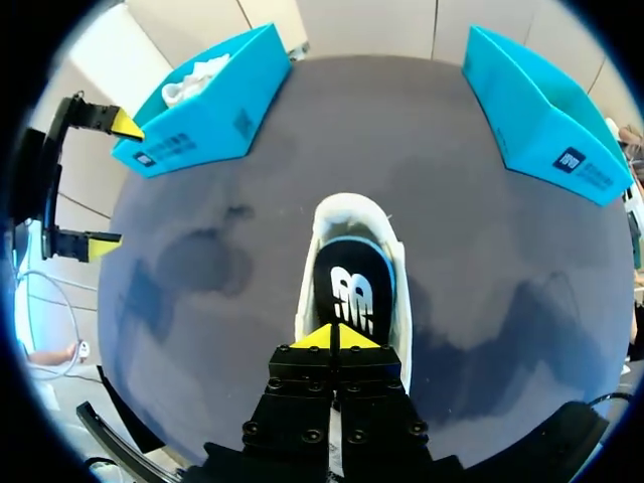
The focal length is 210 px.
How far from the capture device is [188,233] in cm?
28.4

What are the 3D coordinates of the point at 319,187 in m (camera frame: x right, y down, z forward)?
(-0.021, -0.076, 0.262)

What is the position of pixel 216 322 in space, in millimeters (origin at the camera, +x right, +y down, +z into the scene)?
(-161, 101, 241)

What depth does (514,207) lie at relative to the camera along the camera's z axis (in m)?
0.21

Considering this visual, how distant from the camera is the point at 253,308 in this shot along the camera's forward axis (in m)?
0.24

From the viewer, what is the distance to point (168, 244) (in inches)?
11.42

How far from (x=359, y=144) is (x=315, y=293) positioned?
22.0cm

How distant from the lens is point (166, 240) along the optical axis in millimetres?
293

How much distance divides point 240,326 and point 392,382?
0.22 m

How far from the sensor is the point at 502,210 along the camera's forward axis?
0.707 feet

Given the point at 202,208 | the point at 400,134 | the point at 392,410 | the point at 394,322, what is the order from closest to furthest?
1. the point at 392,410
2. the point at 394,322
3. the point at 400,134
4. the point at 202,208

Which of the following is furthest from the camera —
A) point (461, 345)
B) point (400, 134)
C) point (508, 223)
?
point (400, 134)

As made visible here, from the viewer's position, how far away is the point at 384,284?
0.13m

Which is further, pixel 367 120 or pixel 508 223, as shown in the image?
pixel 367 120

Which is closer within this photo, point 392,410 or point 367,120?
point 392,410

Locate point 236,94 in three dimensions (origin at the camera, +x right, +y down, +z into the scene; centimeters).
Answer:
(-14.9, -23.1, 23.1)

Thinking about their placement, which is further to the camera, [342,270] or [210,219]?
[210,219]

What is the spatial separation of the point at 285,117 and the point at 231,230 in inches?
8.45

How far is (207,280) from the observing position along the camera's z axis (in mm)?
258

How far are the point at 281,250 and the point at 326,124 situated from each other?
205 millimetres

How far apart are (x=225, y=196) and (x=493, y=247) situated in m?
0.38

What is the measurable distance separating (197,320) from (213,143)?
27.1 cm

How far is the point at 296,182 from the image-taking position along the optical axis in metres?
0.27
